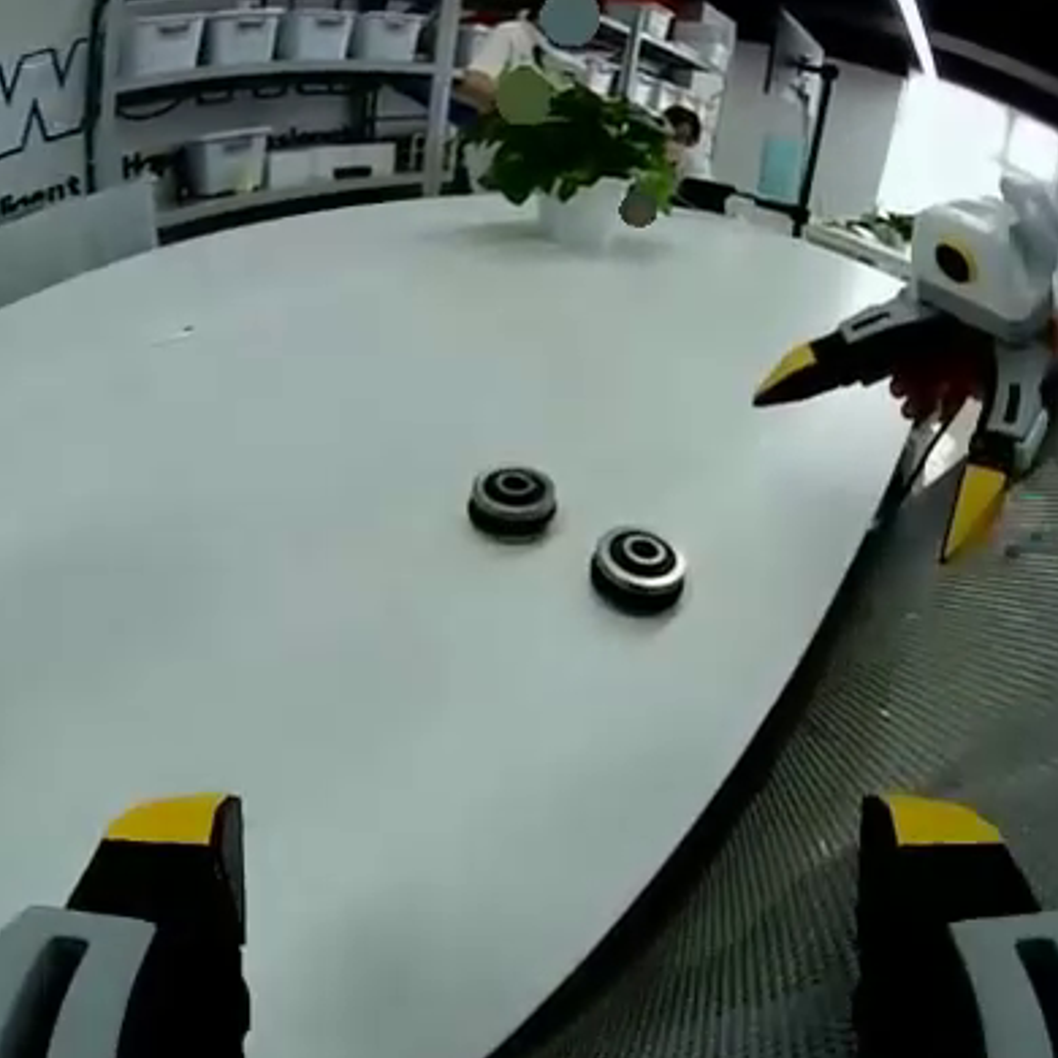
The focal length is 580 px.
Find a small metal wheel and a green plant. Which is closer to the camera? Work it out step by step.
Small metal wheel: pixel (636, 565), depth ≈ 25.5 cm
Green plant: pixel (590, 139), depth ≈ 72.6 cm
Comparison: 25.5 < 72.6
Answer: small metal wheel
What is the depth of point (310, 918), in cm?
13.5
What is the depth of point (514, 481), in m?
0.29
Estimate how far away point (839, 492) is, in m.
0.37
